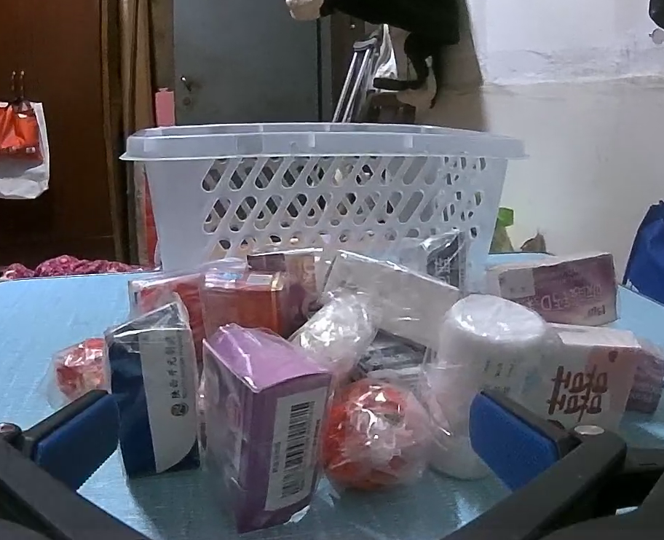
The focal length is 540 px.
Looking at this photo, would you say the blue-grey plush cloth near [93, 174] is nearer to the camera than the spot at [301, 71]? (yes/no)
The camera can't see the blue-grey plush cloth from here.

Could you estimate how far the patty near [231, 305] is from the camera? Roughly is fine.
There isn't a patty in this view.

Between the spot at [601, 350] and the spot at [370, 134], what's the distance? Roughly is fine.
about 19 cm

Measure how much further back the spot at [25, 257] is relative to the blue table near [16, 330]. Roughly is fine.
about 190 cm

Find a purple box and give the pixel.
[268, 431]

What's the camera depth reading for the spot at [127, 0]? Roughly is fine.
about 239 cm

